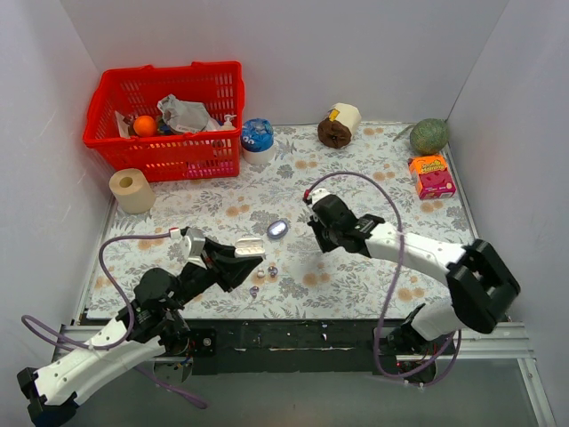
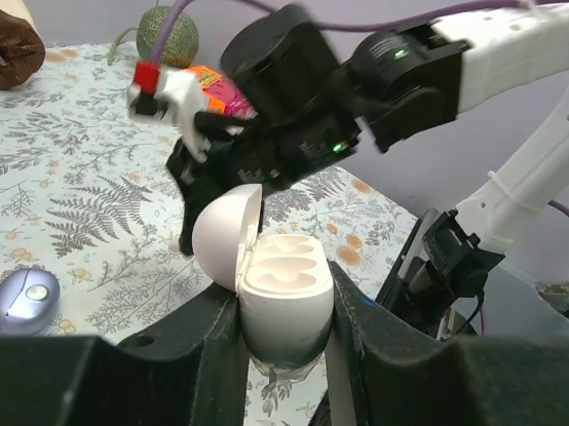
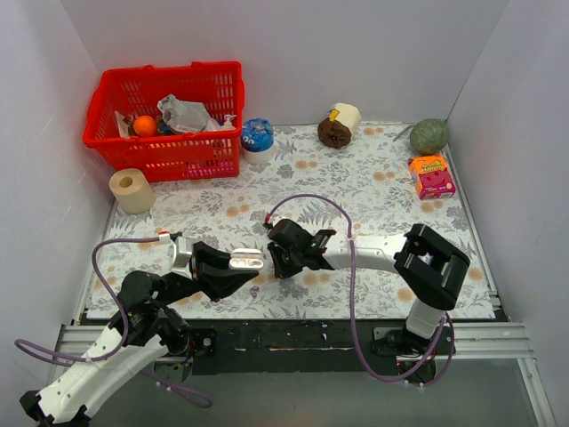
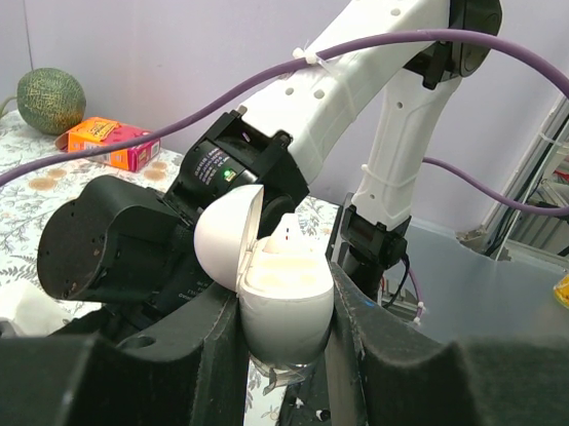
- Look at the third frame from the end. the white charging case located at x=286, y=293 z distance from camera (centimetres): 9.4
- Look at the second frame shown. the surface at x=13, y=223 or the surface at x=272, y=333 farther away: surface at x=13, y=223
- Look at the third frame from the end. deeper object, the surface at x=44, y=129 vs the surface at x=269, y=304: surface at x=44, y=129
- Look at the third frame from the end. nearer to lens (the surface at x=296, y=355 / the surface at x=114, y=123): surface at x=296, y=355
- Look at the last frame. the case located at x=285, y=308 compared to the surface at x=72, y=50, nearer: case located at x=285, y=308
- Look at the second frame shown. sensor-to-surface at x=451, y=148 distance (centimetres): 74.0
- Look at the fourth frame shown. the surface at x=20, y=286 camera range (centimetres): 27.7
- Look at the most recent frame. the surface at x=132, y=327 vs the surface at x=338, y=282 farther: surface at x=132, y=327
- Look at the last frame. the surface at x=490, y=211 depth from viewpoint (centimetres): 80.2
